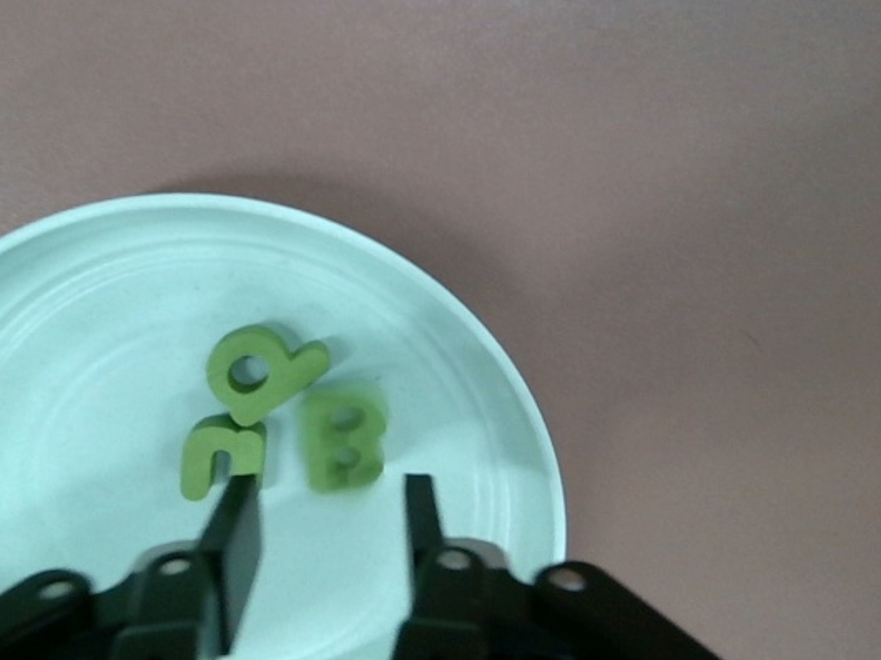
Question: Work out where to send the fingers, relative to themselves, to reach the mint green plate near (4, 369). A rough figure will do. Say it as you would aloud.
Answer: left by nine centimetres, up by three centimetres, forward by two centimetres

